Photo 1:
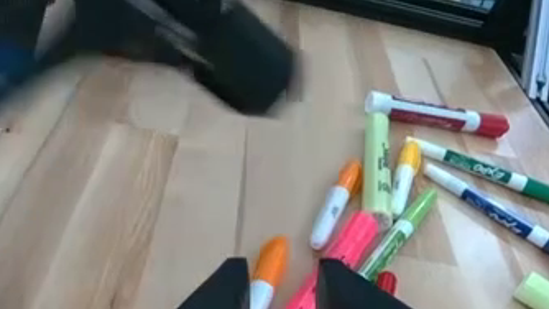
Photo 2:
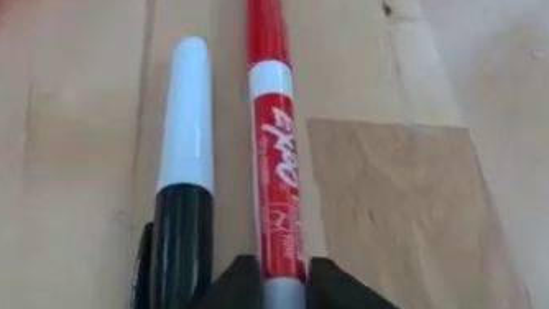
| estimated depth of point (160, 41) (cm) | 15.0 |
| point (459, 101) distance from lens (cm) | 15.9 |
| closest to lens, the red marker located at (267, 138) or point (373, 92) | red marker located at (267, 138) |
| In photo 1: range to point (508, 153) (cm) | 44.2 |
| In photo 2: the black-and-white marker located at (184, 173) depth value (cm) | 11.2 |
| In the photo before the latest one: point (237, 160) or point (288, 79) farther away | point (237, 160) |
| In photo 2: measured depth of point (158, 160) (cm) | 12.6 |
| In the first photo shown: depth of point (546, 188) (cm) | 39.1 |
